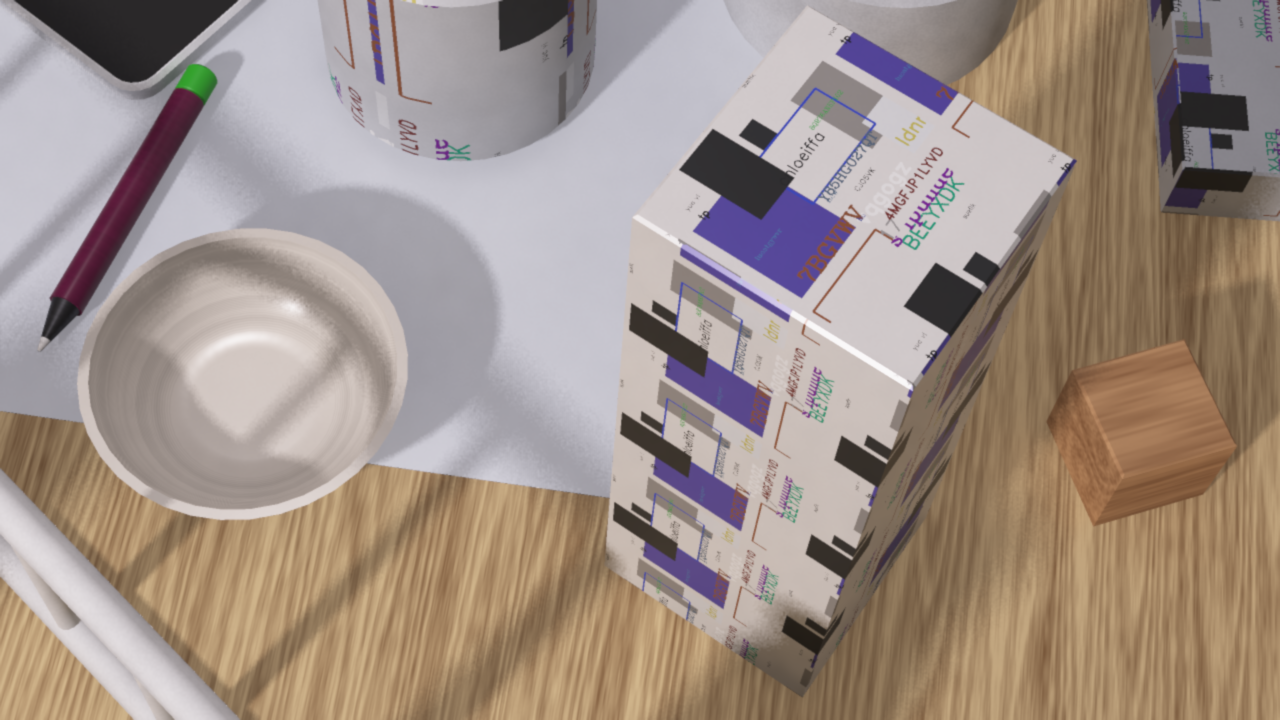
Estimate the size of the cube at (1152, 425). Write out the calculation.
True size ≈ 4.7 cm
Opposite edges: (1065, 464), (1213, 398)
Apparent size = √((1213 − 1065)² + (464 − 398)²) = 162 px
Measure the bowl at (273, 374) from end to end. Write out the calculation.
True size ≈ 9.1 cm
Opposite edges: (78, 374), (406, 374)
Apparent size = 406 − 78 = 328 px
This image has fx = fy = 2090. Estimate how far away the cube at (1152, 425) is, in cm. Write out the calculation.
Depth = focal length × true size ÷ apparent size = 2090 × 4.7 ÷ 162 = 60.6 cm
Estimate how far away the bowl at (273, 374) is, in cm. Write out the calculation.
Depth = focal length × true size ÷ apparent size = 2090 × 9.1 ÷ 328 = 58.0 cm
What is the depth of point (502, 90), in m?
0.616
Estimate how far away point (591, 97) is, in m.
0.666
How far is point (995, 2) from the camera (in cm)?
64.6
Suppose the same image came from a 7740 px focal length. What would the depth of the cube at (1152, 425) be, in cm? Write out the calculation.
Depth = focal length × true size ÷ apparent size = 7740 × 4.7 ÷ 162 = 224.6 cm
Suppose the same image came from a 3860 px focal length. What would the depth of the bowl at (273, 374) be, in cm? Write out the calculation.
Depth = focal length × true size ÷ apparent size = 3860 × 9.1 ÷ 328 = 107.1 cm
